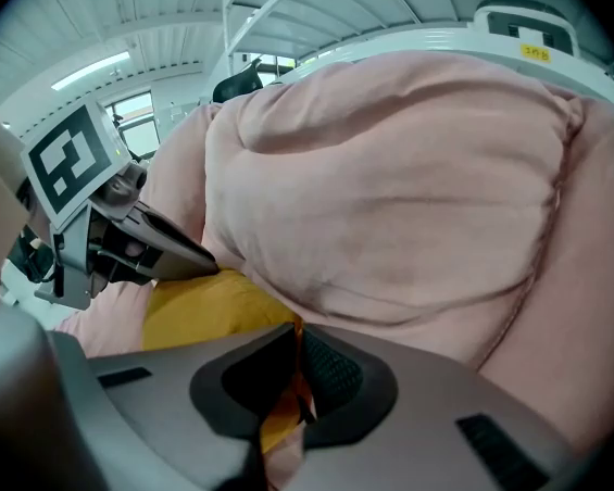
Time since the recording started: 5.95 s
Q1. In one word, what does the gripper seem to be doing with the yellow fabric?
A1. Grasping

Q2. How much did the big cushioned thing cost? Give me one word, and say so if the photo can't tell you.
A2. Unknown

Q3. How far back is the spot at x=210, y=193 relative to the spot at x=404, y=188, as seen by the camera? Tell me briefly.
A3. Just about 0.124 m.

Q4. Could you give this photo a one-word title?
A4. Softness

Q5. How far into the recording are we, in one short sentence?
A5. The recording is 5.95 s in.

